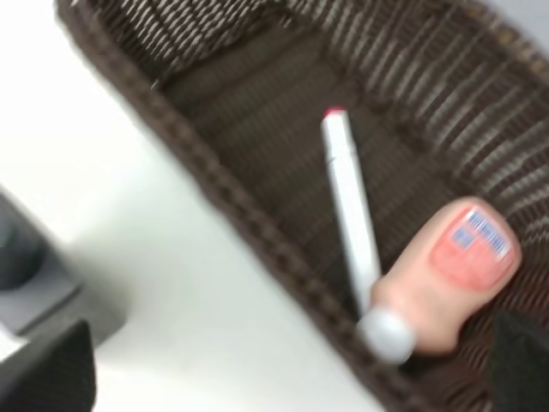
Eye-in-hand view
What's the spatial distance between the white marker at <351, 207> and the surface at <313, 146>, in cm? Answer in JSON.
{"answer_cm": 5.3}
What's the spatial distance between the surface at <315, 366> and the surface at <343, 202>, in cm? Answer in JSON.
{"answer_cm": 10.4}
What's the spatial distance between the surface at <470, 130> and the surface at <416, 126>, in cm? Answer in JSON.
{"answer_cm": 3.9}
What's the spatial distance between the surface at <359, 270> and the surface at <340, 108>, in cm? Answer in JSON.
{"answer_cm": 12.3}
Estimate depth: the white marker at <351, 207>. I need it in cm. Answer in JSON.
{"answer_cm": 33.6}
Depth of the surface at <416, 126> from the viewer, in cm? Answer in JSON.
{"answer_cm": 36.9}
